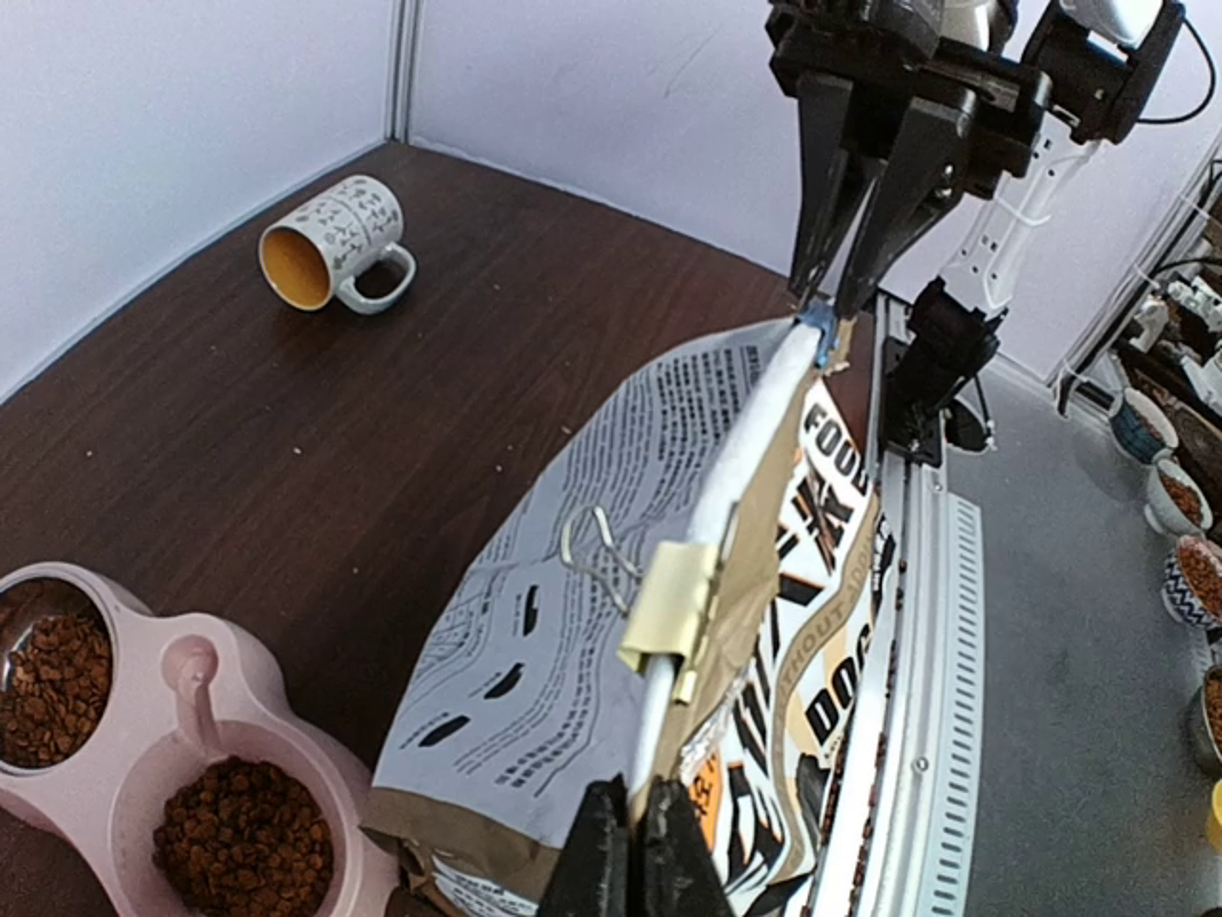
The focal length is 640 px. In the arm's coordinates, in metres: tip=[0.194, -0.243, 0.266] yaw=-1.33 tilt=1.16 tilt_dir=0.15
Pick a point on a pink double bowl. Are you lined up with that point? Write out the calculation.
Pink double bowl: at (197, 686)
Spot straight below the gripper: (530, 903)
Gap right in the image: about -0.185 m
Gap up in the image: about 0.074 m
Image right, in the arm's axes = (cos(yaw), sin(yaw)) = (cos(-1.33), sin(-1.33)) = (0.238, -0.971)
Image up, in the arm's axes = (-sin(yaw), cos(yaw)) = (0.971, 0.238)
Move = gap right * image right + gap up * image up = -0.185 * (0.238, -0.971) + 0.074 * (0.971, 0.238) = (0.028, 0.197) m
Target = tip + move = (0.194, -0.243) + (0.028, 0.197) = (0.222, -0.046) m
Length of the move = sqrt(0.028^2 + 0.197^2) = 0.199 m
Lined up (within 0.02 m)? 0.199 >= 0.02, so no
